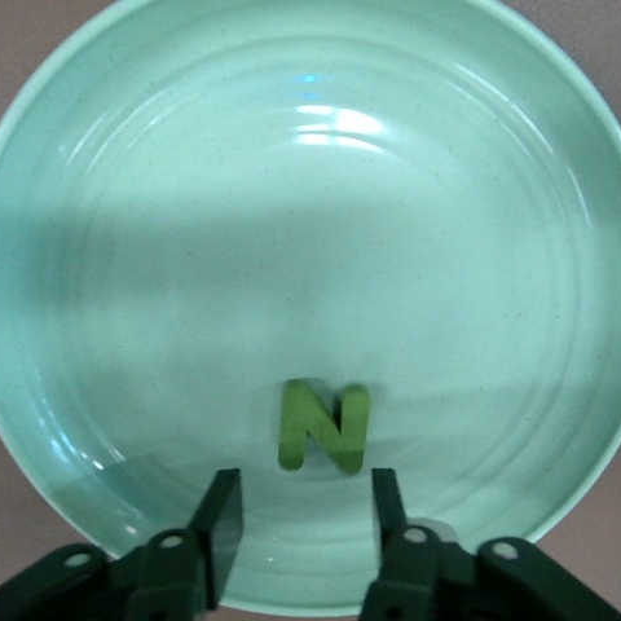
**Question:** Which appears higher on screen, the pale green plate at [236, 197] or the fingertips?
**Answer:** the pale green plate at [236, 197]

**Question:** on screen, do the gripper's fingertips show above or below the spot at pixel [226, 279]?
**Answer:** below

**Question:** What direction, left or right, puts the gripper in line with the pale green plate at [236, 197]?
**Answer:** left

